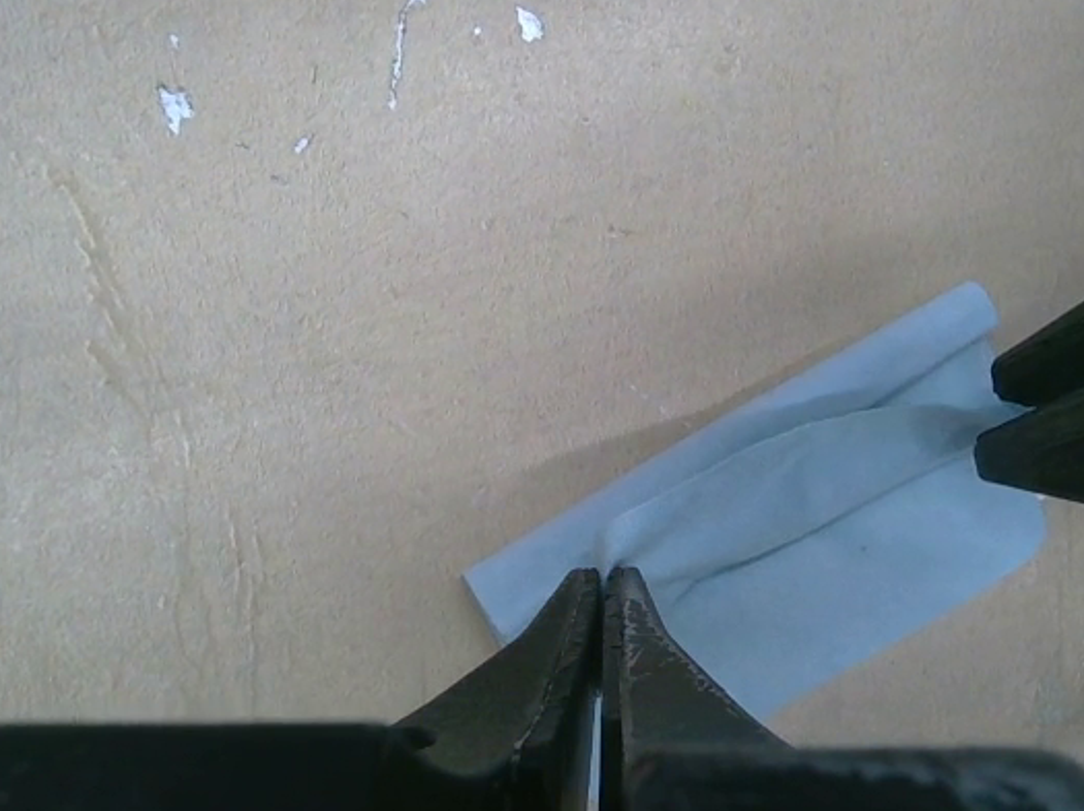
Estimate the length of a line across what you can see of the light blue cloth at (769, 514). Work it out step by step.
True span ≈ 6.9 cm
Opposite edges: (715, 421), (856, 663)
Span in the image = √((856 − 715)² + (663 − 421)²) = 280 px
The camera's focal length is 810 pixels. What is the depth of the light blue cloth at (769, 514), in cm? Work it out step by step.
Depth = focal length × true span / span in the image = 810 × 6.9 / 280 = 20.0 cm
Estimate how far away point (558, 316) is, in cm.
17.1
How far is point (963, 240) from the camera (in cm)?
19.8
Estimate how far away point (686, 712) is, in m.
0.08
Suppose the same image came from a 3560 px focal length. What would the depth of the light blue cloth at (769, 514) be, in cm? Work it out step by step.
Depth = focal length × true span / span in the image = 3560 × 6.9 / 280 = 87.7 cm
